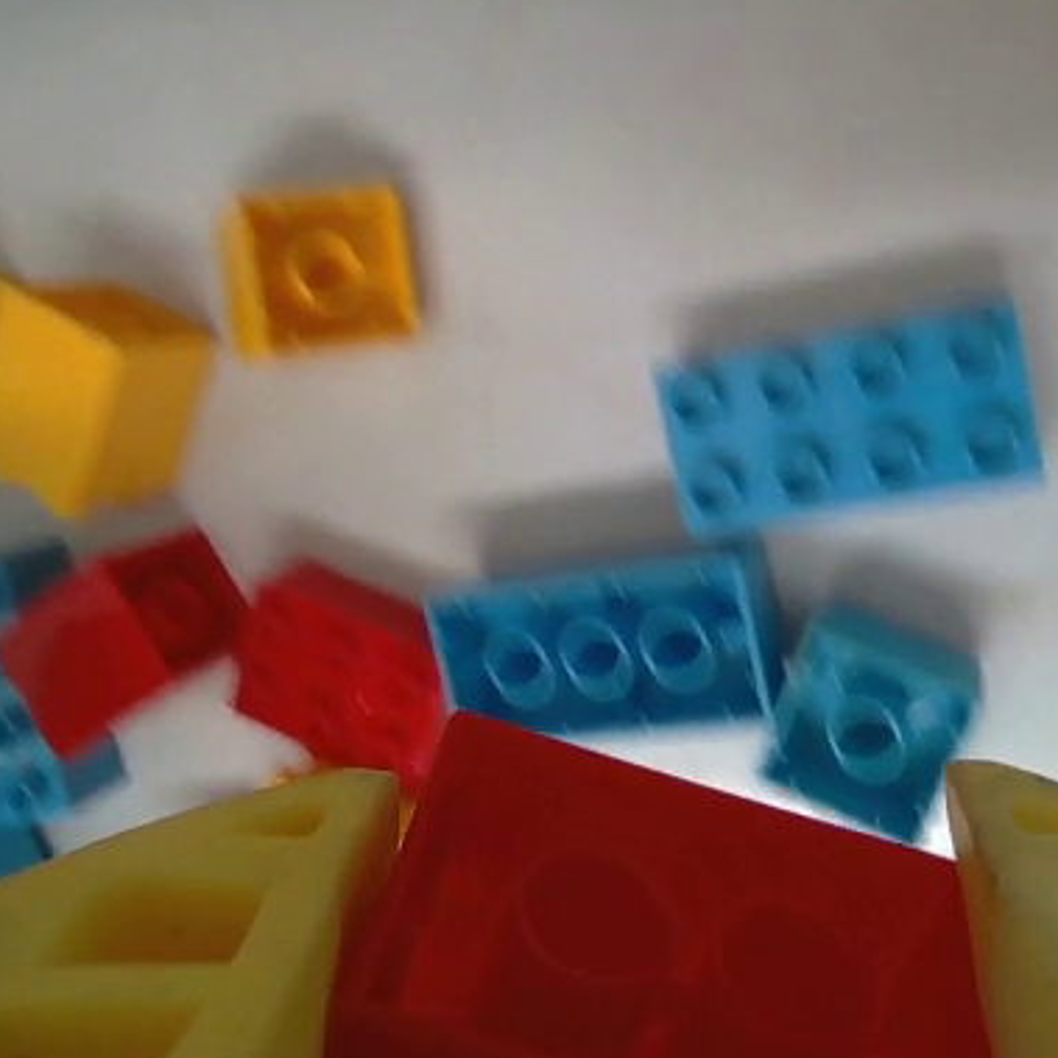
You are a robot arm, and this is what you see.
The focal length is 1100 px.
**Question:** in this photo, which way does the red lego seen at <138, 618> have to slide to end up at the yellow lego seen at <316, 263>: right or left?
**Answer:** Right.

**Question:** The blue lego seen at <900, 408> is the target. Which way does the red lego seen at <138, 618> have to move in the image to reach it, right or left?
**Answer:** Right.

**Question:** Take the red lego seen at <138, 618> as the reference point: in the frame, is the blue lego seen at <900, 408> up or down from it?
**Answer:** Up.

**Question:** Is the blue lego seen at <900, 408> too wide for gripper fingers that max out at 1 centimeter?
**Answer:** Yes.

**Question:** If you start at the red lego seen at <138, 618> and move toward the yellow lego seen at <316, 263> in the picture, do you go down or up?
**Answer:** Up.

